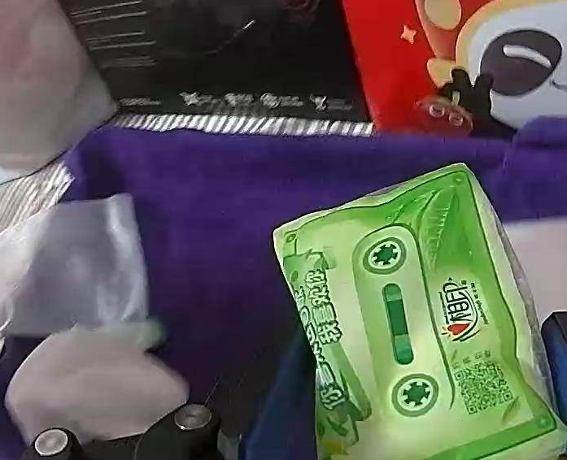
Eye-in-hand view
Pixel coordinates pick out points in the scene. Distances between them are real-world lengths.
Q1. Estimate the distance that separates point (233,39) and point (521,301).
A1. 237 mm

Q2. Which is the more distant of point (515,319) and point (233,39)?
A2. point (233,39)

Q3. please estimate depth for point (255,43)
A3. 277 mm

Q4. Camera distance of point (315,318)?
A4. 110 mm

